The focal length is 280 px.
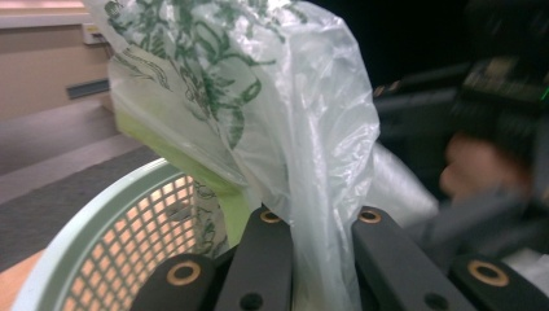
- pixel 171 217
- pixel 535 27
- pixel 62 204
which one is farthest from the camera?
pixel 62 204

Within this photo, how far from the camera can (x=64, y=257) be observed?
6.56 inches

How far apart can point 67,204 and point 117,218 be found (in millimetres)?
1280

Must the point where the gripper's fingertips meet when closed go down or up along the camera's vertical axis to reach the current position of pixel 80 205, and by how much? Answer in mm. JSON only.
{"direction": "down", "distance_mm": 209}

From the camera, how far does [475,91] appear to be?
0.408 feet

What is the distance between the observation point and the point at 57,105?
127.4 cm

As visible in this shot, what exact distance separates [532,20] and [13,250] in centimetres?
143.5

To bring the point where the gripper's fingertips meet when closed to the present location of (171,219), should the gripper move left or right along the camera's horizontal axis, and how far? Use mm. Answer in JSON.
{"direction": "left", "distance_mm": 106}

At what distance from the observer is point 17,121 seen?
5.438 ft

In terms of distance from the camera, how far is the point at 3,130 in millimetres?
1574

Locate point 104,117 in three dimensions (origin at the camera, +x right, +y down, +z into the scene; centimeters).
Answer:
(-112.3, -25.3, 183.9)

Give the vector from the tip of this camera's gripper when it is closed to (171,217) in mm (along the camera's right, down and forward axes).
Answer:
(-106, 50, 148)

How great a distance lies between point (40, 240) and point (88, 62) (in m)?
0.79

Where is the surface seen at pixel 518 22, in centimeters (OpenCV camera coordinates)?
(9.2, -5.0, 10.6)

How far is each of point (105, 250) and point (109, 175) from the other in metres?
1.38

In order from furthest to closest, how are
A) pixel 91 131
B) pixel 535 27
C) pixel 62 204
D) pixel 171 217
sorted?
pixel 91 131, pixel 62 204, pixel 171 217, pixel 535 27

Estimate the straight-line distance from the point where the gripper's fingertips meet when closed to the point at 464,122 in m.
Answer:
0.08

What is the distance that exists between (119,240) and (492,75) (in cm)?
25.3

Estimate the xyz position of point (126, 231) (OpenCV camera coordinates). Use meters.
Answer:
(-0.123, 0.063, 0.231)

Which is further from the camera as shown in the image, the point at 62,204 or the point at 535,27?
the point at 62,204

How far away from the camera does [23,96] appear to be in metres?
1.16

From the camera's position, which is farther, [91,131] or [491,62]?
[91,131]

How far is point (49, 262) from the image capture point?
161 mm

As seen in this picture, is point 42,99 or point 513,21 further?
point 42,99

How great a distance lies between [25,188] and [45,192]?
0.321ft

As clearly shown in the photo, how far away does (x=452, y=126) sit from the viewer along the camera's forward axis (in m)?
0.13

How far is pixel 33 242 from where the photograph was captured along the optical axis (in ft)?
3.41
